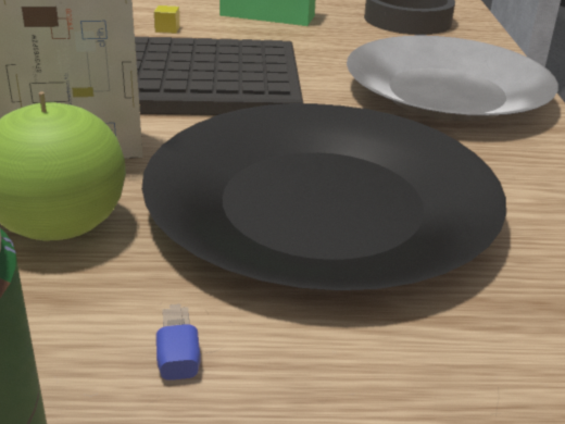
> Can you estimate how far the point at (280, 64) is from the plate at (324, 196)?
Between the plate at (324, 196) and the point at (280, 64), the distance is 18.1 centimetres.
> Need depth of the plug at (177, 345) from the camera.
The estimated depth of the plug at (177, 345) from the camera is 31.2 centimetres.
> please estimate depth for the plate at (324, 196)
The depth of the plate at (324, 196) is 43.6 centimetres.
